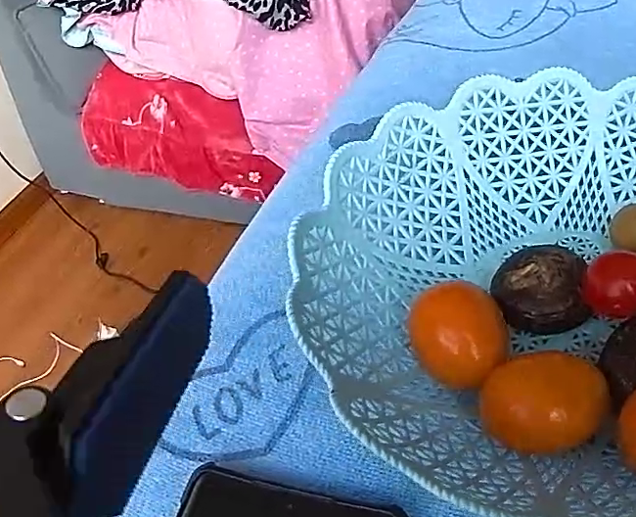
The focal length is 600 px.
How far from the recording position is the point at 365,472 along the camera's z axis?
0.20 meters

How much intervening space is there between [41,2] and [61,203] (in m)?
0.61

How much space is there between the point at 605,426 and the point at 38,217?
1795 millimetres

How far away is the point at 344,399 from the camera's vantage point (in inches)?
7.03

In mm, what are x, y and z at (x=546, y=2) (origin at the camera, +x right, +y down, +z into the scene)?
(180, -201, 422)

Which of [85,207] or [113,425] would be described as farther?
[85,207]

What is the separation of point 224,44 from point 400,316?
105.6cm

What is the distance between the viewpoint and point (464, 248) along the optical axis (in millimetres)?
266

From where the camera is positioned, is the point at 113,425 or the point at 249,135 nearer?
the point at 113,425

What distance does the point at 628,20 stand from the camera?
390mm

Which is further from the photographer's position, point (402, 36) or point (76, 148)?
point (76, 148)

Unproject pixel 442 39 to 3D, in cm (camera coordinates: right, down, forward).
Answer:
(8.9, -15.8, 40.8)

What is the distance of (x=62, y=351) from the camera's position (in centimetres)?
130.6

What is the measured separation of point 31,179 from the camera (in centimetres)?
171.8

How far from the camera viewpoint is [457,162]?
0.27 metres

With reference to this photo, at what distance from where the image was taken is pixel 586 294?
206 millimetres

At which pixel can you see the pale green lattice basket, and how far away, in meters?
[568, 158], 0.268 meters

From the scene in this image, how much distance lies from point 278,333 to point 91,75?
4.692ft
